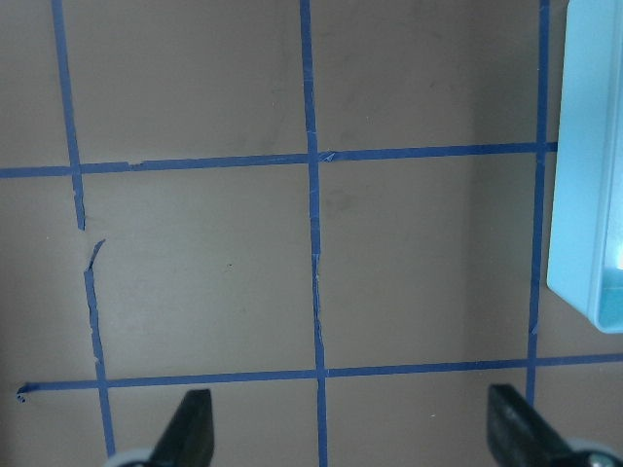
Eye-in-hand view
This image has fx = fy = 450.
Prompt: Quick check: how far is the surface at x=253, y=197 from the surface at x=434, y=79? Reply in plain English.
Response: Best guess: 22.1cm.

Prompt: Measure the surface at x=449, y=225 to the surface at x=106, y=25, straight line. Reply in plain English.
Response: Somewhere around 40.3cm.

Prompt: Determine whether the surface at x=600, y=431 or the surface at x=106, y=25 is closer to the camera. Reply in plain English.
Response: The surface at x=106, y=25.

Prompt: i need the depth for the surface at x=229, y=47
Reply in plain English.
Response: Roughly 44.8cm.

Prompt: need distance the surface at x=586, y=246 to the surface at x=229, y=47
Reply in plain English.
Response: Around 39.1cm.

